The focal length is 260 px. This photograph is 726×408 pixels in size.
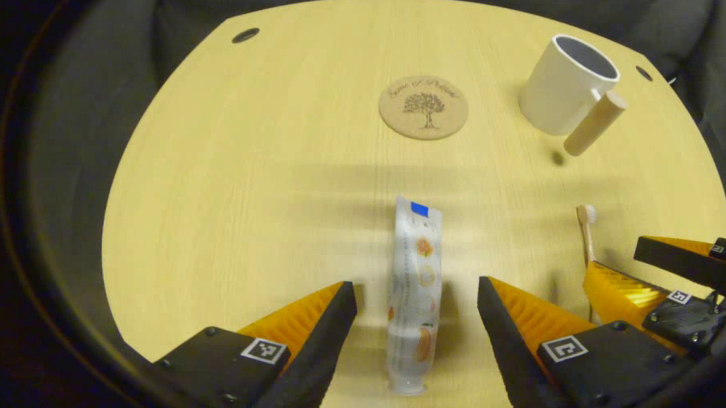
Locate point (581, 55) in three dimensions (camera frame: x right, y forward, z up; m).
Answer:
(0.243, 0.165, 0.191)

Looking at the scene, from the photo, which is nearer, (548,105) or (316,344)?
(316,344)

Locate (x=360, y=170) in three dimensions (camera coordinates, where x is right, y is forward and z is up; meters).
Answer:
(-0.003, 0.240, 0.036)

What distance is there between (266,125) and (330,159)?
0.10 m

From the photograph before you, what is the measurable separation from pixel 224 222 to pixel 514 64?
0.44 metres

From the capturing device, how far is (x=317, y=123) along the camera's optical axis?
0.873 ft

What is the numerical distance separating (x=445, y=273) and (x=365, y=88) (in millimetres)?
243

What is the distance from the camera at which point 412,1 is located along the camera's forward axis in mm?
377

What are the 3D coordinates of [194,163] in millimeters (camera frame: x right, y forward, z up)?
(-216, 270, 48)

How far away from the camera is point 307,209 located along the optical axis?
233 mm

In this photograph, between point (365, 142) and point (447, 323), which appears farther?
point (365, 142)

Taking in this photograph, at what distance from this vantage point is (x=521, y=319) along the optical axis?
9.2 centimetres

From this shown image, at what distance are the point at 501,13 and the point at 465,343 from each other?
652 mm

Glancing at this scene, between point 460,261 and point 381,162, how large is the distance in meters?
0.12

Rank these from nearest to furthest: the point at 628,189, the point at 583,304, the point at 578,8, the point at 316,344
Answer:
the point at 316,344
the point at 583,304
the point at 628,189
the point at 578,8

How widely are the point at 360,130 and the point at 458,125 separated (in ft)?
0.34

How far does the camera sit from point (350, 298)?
0.15 m

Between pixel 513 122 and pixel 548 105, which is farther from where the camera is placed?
pixel 513 122

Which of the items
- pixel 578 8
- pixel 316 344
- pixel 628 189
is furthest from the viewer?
pixel 578 8

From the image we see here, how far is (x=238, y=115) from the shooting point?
11.33 inches

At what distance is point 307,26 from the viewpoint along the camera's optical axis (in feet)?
1.18

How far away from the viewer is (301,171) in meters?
0.25

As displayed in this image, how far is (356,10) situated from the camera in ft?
1.21
